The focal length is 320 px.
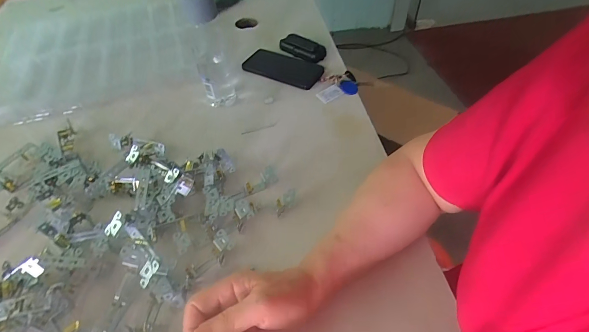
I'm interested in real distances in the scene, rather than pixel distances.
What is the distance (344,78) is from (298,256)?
1.261 ft

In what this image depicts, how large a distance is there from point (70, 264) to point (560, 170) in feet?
1.648

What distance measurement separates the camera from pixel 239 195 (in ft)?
1.586

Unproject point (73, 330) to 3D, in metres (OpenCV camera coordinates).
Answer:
(-0.239, 0.178, 0.349)

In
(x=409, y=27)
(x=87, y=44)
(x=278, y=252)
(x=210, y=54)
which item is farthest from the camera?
(x=409, y=27)

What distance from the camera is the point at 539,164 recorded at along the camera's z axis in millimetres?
239

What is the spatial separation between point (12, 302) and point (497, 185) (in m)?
0.510

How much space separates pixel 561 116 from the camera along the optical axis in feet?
0.729

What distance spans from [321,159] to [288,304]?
0.294m

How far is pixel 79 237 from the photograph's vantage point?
16.46 inches

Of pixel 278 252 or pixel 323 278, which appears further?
pixel 278 252

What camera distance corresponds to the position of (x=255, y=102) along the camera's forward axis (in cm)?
62.1

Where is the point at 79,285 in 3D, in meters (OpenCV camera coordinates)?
(-0.260, 0.144, 0.389)

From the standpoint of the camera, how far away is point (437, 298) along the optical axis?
0.383 metres

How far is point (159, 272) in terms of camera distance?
0.392 metres

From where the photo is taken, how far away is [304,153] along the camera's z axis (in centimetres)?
55.9

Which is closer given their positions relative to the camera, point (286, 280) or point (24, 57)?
point (286, 280)

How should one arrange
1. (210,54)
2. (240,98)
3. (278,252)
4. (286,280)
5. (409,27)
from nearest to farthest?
(286,280)
(278,252)
(210,54)
(240,98)
(409,27)

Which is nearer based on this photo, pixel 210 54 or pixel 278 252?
pixel 278 252

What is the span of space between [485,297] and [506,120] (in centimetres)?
14.1

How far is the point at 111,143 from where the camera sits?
0.551 meters

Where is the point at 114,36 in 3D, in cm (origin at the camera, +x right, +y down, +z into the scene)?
(-42.7, -30.6, 76.4)

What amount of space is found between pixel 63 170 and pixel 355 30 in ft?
7.576
